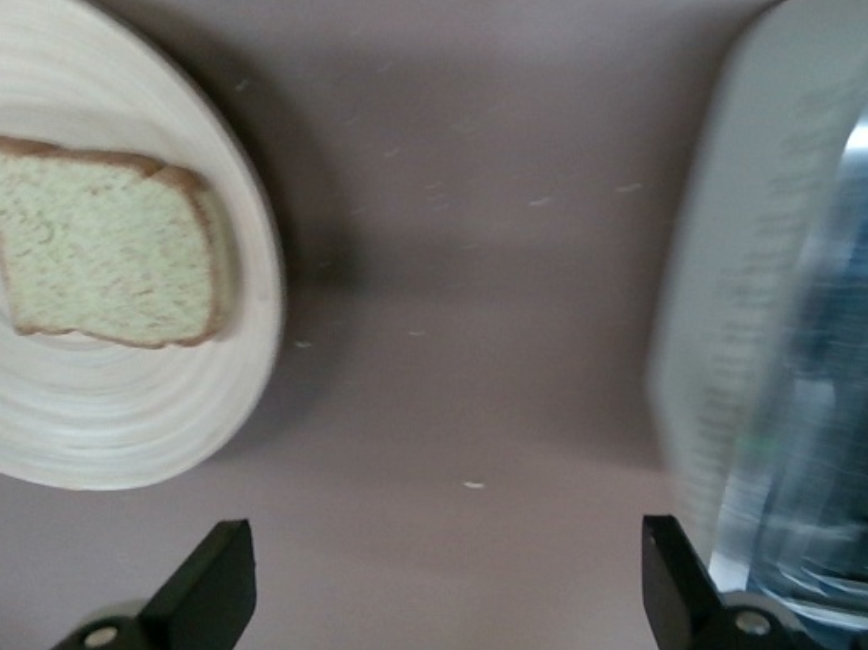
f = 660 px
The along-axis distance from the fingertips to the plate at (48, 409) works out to 26 cm.
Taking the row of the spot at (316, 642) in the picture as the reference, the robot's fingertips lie above it.
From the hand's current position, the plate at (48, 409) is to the left.
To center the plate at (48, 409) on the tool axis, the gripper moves 28 cm left and 5 cm down.
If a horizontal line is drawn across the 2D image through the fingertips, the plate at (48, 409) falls above it.
